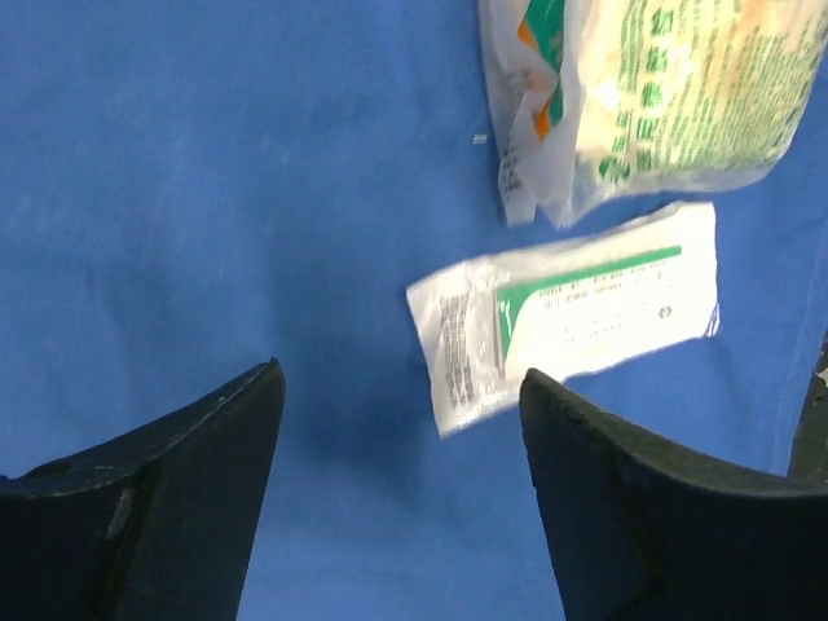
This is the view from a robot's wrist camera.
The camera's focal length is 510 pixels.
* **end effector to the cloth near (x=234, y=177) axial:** 42 mm
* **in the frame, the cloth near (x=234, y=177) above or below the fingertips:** above
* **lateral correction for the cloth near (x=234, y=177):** 48 mm to the left
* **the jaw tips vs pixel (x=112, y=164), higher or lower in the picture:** lower
